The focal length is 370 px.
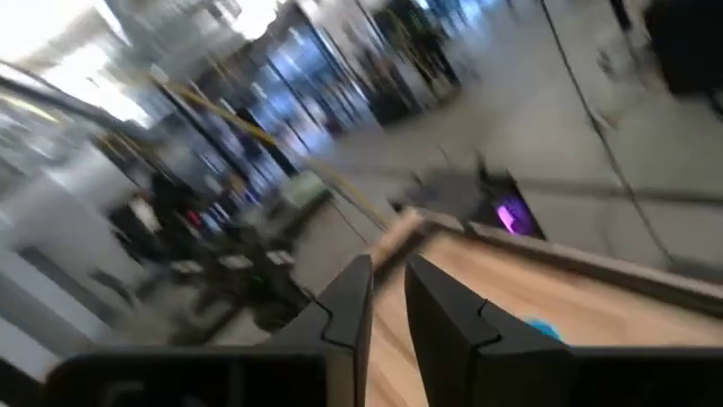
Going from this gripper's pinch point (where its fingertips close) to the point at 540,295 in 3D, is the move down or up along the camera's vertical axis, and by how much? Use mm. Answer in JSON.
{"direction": "down", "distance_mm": 110}

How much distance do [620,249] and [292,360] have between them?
183.6 cm

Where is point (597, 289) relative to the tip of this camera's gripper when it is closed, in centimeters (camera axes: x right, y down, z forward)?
(30.2, 9.2, 36.5)

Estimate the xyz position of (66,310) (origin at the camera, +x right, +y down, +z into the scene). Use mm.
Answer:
(-3132, 1117, 3862)

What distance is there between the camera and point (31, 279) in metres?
3.76

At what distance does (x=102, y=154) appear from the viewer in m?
3.88

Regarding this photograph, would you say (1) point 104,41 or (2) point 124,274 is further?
(2) point 124,274

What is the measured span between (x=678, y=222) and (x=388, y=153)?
119.01 inches

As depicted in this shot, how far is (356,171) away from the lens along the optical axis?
14.240 ft

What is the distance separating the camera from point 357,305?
0.07 meters

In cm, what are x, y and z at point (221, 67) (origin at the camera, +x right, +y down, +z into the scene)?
(-164.9, -167.0, 437.6)

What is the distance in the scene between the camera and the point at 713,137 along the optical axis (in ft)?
5.48

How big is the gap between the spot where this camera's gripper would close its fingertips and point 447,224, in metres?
0.70

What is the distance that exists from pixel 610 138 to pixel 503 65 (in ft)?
8.30

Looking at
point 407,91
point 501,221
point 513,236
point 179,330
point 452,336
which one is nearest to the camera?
point 452,336

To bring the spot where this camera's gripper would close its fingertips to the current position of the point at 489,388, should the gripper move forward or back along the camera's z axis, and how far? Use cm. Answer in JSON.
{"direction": "back", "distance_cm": 5.4}

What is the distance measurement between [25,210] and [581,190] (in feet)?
16.39

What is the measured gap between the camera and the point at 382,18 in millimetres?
4525

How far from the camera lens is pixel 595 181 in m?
1.88

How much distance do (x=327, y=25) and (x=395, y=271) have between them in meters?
4.41

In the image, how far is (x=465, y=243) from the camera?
0.72 metres

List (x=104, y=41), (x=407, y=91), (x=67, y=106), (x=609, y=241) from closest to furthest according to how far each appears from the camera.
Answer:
(x=609, y=241) < (x=67, y=106) < (x=104, y=41) < (x=407, y=91)

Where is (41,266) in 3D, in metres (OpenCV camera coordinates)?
(-3.387, 0.643, 3.851)

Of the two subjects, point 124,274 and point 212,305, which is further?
point 124,274

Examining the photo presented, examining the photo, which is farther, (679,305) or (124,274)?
(124,274)

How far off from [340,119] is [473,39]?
1981 mm

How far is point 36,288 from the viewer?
3760mm
